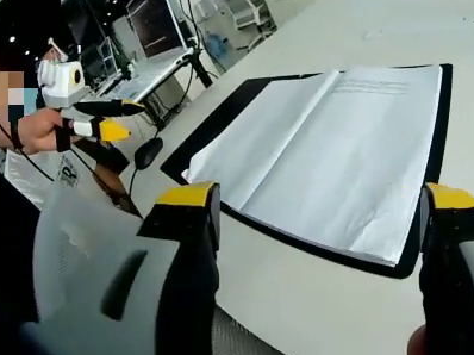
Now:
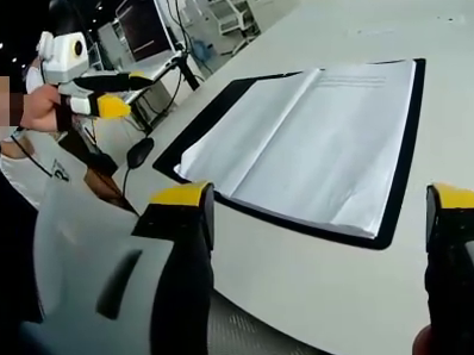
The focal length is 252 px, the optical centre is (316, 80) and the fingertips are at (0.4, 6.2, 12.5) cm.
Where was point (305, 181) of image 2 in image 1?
[322, 199]
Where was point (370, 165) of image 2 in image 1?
[393, 184]
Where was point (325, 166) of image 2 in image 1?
[344, 183]
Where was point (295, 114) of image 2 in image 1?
[313, 121]
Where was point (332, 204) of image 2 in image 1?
[352, 228]
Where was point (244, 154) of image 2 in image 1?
[257, 162]
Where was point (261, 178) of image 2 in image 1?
[274, 191]
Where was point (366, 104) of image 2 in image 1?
[389, 112]
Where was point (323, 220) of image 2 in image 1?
[341, 246]
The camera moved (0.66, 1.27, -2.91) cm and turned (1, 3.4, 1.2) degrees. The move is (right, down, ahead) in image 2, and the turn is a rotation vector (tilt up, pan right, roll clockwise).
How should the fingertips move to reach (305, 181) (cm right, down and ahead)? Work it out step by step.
Same point in image 1: (322, 199)
Lens distortion: too large to triangulate
Depth ~ 26.3 cm
Right of the camera ~ -1.2 cm
Down from the camera ~ 11.3 cm
Offset = (right, down, depth) - fingertips = (-1.2, 11.3, 26.3) - (0.4, 6.2, 12.5) = (-1.6, 5.1, 13.8) cm
Between the fingers? no
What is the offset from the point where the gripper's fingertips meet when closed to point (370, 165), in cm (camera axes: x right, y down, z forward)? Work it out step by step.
Same point in image 1: (393, 184)
Lens distortion: too large to triangulate
Depth ~ 25.1 cm
Right of the camera ~ 5.7 cm
Down from the camera ~ 9.0 cm
Offset = (right, down, depth) - fingertips = (5.7, 9.0, 25.1) - (0.4, 6.2, 12.5) = (5.3, 2.8, 12.6) cm
Between the fingers? no
